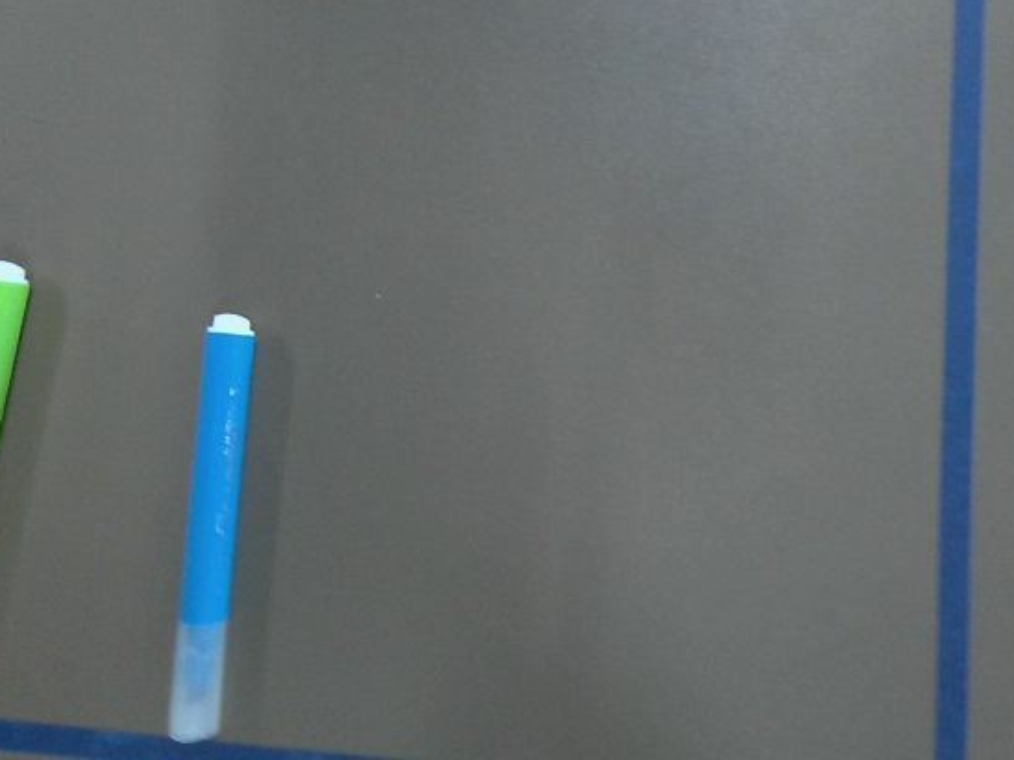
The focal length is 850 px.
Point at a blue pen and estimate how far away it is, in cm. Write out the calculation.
Location: (198, 662)
Edge pixels: (188, 526), (236, 530)
Span in the image = sqrt((236 - 188)^2 + (530 - 526)^2) = 48 px
Physical span ≈ 1.5 cm
Distance from the camera = focal length * physical span / span in the image = 850 * 1.5 / 48 = 26.6 cm
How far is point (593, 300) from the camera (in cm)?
28.7
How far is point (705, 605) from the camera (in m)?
0.277
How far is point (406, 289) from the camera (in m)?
0.289
